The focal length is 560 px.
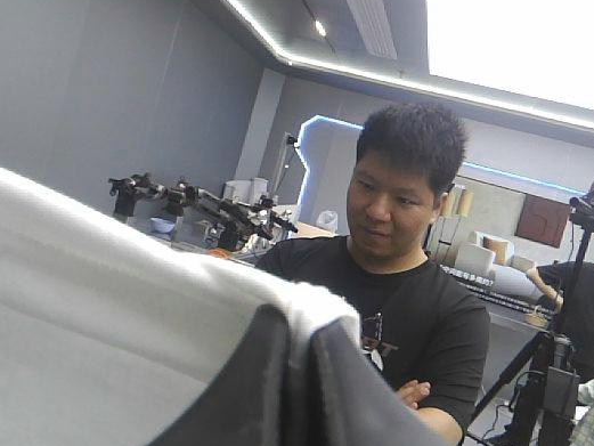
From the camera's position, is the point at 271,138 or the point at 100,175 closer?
the point at 100,175

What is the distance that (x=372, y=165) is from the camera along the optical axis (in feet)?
2.741

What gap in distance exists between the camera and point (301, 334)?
0.348ft

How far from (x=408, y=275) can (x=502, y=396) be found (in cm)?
98.0

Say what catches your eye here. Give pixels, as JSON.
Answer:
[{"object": "T-shirt", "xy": [65, 337]}]

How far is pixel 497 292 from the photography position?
4.684 metres

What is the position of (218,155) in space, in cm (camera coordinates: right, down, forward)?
(-66.6, -57.0, 473.2)

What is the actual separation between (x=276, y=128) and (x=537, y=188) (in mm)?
2264

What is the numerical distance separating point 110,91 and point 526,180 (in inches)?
131.61

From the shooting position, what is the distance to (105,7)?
310.9 cm

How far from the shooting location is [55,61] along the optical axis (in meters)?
2.925

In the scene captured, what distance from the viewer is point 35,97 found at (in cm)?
289.9

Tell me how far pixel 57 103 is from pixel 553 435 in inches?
108.70

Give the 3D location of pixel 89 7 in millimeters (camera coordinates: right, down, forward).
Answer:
(-1126, -1171, 3016)

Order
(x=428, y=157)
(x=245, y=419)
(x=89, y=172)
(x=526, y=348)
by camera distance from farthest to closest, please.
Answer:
(x=89, y=172) → (x=526, y=348) → (x=428, y=157) → (x=245, y=419)

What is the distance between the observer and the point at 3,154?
2.858 meters

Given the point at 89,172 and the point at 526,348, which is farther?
the point at 89,172

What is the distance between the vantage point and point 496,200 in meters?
4.763
